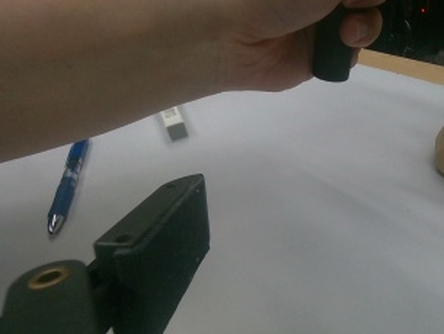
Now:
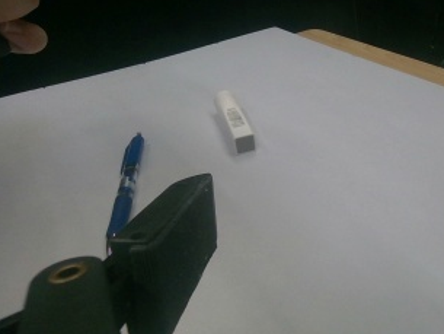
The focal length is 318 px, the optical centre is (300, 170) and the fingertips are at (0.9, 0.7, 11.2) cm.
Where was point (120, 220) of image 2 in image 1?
[61, 203]
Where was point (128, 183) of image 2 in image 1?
[70, 173]
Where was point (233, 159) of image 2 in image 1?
[168, 146]
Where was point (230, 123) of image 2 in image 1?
[163, 114]
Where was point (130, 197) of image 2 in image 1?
[71, 185]
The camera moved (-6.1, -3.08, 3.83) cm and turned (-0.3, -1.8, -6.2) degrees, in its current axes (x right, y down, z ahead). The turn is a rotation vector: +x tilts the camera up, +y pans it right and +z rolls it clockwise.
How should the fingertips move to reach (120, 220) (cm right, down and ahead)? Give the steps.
In image 1: (61, 203)
Lens distortion: small
Corrected for the turn = (61, 203) rotated by (0.3, 1.8, 6.2) degrees = (74, 176)
Disparity in x = 74 - 120 = -46 px
Pixels from centre = 74 - 300 = -226 px
Depth = (focal length · move right - pixels from centre · move ahead) / disparity = (318 · (-6.1) - (-226) · 3.83) / (-46) = (-1939.8 - (-865.58)) / (-46) = -1074.22 / (-46) = 23.4 cm
Right of the camera = (x - centre x) · depth / focal length = (120 - 300) · 23.4 / 318 = -13.2 cm
Down from the camera = (y - centre y) · depth / focal length = (220 - 170) · 23.4 / 318 = 3.7 cm
From the fingertips = (right, down, depth) - fingertips = (-13.2, 3.7, 23.4) - (0.9, 0.7, 11.2) = (-14.1, 3.0, 12.2) cm
Between the fingers? no
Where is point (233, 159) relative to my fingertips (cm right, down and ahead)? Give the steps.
In image 1: (168, 146)
Lens distortion: small
Corrected for the turn = (168, 146) rotated by (0.3, 1.8, 6.2) degrees = (183, 131)
Disparity in x = 183 - 233 = -50 px
Pixels from centre = 183 - 300 = -117 px
Depth = (focal length · move right - pixels from centre · move ahead) / disparity = (318 · (-6.1) - (-117) · 3.83) / (-50) = (-1939.8 - (-448.11)) / (-50) = -1491.69 / (-50) = 29.8 cm
Right of the camera = (x - centre x) · depth / focal length = (233 - 300) · 29.8 / 318 = -6.3 cm
Down from the camera = (y - centre y) · depth / focal length = (159 - 170) · 29.8 / 318 = -1.0 cm
From the fingertips = (right, down, depth) - fingertips = (-6.3, -1.0, 29.8) - (0.9, 0.7, 11.2) = (-7.2, -1.7, 18.6) cm
Between the fingers? no
